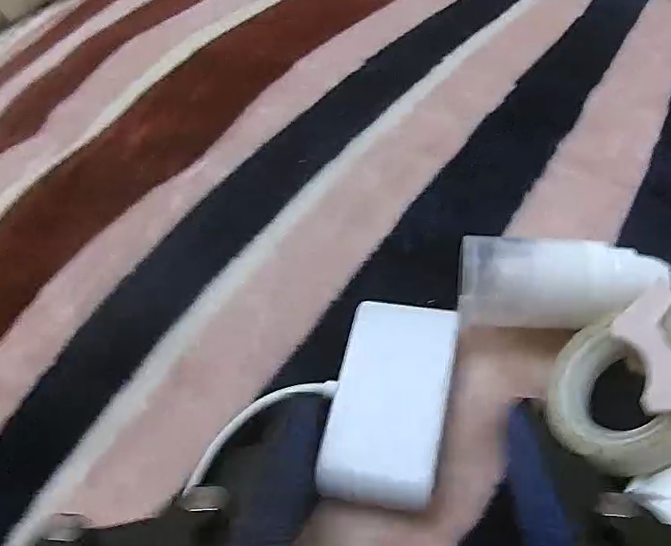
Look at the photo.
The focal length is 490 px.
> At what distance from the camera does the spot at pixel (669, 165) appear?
From where the picture was taken, the spot at pixel (669, 165) is about 151 mm away.
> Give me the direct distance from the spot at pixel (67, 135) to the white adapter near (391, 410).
The white adapter near (391, 410) lies at a distance from the spot at pixel (67, 135) of about 239 mm.
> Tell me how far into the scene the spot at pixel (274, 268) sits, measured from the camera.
The distance between the lens and the spot at pixel (274, 268) is 157 mm.
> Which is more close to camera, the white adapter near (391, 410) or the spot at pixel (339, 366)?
Between the white adapter near (391, 410) and the spot at pixel (339, 366), the one more in the foreground is the white adapter near (391, 410).
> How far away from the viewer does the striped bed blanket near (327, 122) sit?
In this image, the depth of the striped bed blanket near (327, 122) is roughly 197 mm.
